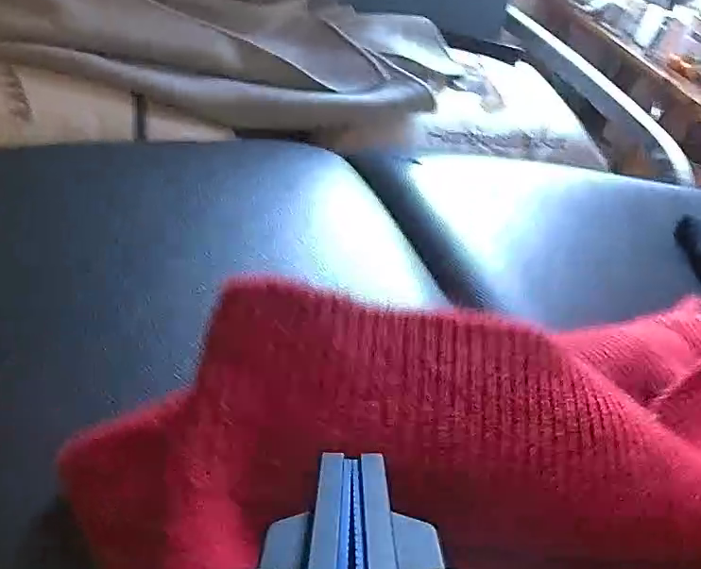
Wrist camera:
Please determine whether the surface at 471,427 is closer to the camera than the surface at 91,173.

Yes.

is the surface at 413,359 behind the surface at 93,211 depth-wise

No.

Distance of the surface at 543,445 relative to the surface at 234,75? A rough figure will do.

53 centimeters.

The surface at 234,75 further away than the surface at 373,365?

Yes.

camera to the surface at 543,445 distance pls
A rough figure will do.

15 centimeters.

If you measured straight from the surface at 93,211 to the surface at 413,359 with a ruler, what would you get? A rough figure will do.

19 centimeters.

